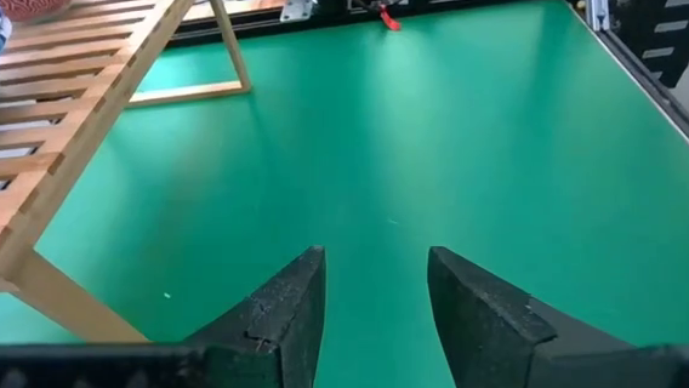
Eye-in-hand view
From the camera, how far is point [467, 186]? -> Approximately 0.387 m.
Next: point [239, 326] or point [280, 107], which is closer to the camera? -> Point [239, 326].
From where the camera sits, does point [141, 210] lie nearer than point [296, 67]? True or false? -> True.
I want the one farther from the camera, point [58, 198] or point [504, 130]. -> Point [504, 130].
